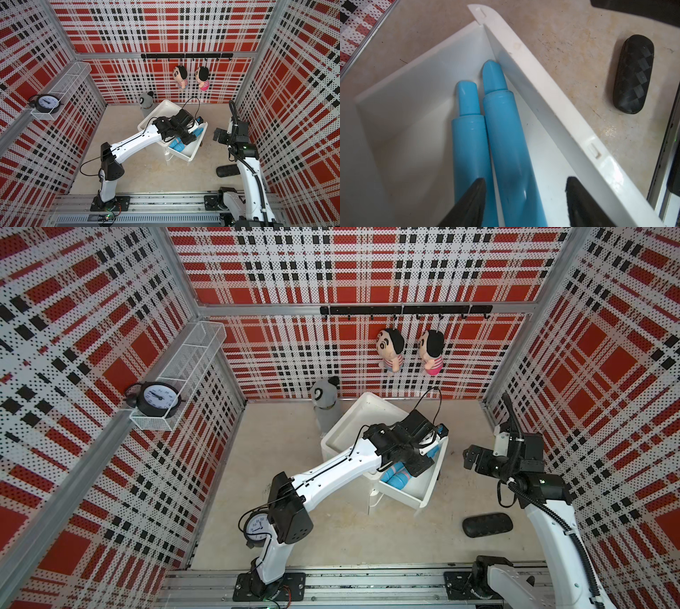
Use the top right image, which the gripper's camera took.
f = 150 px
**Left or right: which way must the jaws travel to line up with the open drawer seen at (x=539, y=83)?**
right

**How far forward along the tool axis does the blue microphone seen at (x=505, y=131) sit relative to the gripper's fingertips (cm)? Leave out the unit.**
4.1

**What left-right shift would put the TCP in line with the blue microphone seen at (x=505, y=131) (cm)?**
left 1.6

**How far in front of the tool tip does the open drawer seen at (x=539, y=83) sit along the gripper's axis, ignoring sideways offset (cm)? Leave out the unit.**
3.7

